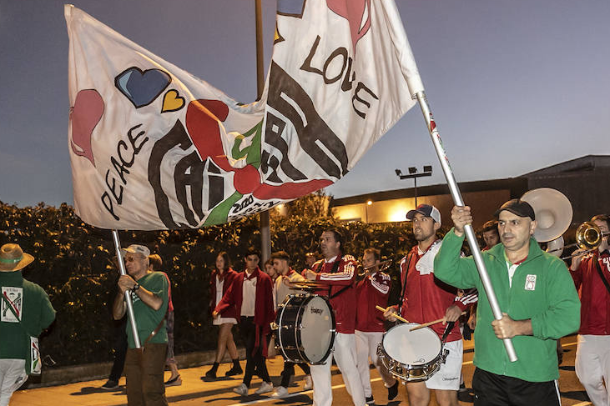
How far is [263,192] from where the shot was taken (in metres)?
4.89

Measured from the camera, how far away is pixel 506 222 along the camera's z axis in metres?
4.06

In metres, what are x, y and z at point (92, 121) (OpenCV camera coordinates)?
(-1.85, -0.70, 6.05)

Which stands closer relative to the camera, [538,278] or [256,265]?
[538,278]

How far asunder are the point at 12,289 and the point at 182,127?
2.59 meters

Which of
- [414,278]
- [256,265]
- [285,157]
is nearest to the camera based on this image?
[285,157]

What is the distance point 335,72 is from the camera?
14.6 ft

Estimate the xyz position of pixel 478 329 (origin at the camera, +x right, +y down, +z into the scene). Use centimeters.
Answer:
(108, 79, 412)

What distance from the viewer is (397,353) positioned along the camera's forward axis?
521 cm

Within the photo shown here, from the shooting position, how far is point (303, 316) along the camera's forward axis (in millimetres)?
7231

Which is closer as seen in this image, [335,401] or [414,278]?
[414,278]

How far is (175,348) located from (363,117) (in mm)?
10563

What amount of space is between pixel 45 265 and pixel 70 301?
0.76 meters

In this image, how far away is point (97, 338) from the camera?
487 inches

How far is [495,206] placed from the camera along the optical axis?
45.8 meters

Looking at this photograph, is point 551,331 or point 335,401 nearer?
point 551,331

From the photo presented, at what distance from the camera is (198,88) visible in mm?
5626

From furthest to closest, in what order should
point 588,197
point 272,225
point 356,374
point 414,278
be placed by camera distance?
point 588,197 > point 272,225 > point 356,374 > point 414,278

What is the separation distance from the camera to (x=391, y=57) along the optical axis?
4.34 meters

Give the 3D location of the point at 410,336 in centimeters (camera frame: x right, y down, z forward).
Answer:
(84, 106, 529)

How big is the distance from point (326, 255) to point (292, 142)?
366 cm

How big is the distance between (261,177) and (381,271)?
4711mm

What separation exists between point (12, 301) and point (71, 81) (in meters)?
2.21
